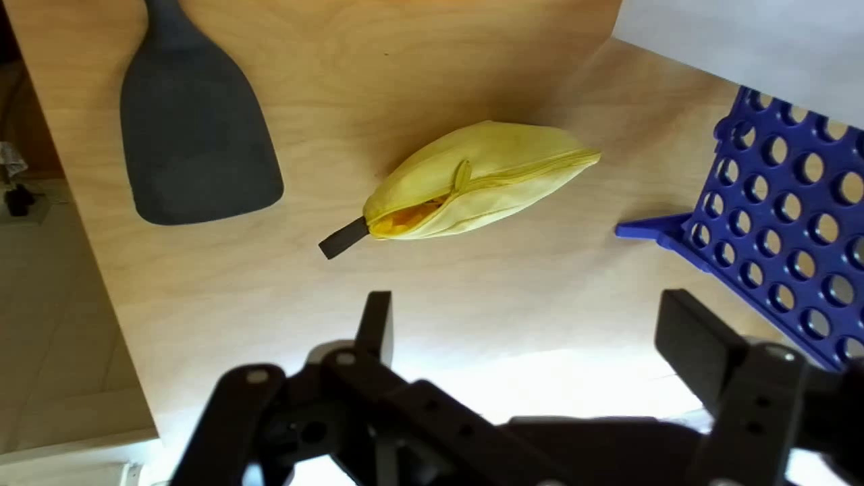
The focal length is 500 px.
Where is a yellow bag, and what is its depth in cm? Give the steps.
Location: (496, 164)
Opposite edges: (435, 140), (471, 229)
Apparent size = √((471 - 435)² + (229 - 140)²) = 96 px
Physical size ≈ 7.8 cm
Distance from the camera = focal length · physical size / apparent size = 500 · 7.8 / 96 = 40.6 cm
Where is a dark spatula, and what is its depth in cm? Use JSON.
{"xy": [202, 166], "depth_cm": 32.6}
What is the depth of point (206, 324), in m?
0.444
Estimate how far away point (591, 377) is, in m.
0.698
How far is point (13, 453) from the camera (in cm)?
57.5
